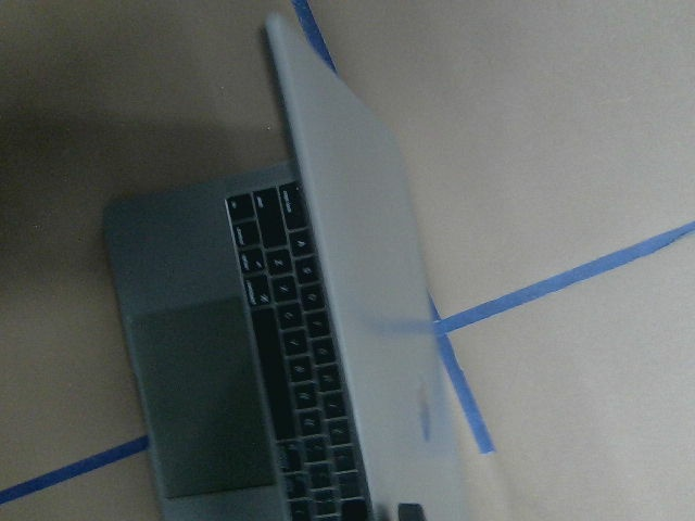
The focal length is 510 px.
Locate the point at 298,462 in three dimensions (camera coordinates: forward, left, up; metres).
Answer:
(0.342, 0.034, -0.135)

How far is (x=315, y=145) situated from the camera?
154mm

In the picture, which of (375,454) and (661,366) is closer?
(375,454)

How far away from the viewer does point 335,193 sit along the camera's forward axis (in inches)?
6.51

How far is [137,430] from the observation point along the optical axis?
372mm

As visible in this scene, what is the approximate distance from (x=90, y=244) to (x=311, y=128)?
0.917ft

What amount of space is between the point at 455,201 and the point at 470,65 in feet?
0.30

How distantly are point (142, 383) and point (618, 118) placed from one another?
0.38 m

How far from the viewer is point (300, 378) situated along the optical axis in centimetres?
33.6

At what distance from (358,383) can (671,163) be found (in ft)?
0.96

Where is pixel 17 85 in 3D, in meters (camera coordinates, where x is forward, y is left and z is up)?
(0.369, 0.242, 0.131)

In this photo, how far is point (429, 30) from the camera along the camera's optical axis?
34.2 centimetres

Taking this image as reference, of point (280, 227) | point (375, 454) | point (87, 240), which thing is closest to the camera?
point (375, 454)

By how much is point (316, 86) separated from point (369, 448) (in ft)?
0.39

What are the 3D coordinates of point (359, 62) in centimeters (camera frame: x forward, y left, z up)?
(34.7, -0.8, 13.8)

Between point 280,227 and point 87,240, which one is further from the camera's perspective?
point 87,240

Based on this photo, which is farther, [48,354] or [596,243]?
[48,354]

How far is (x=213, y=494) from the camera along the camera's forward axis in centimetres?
36.0

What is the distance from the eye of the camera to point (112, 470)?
0.38 meters

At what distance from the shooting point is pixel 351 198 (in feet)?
0.61

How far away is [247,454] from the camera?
0.35m

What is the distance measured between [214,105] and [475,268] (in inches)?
8.45

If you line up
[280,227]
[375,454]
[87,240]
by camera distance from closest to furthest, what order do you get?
[375,454] → [280,227] → [87,240]
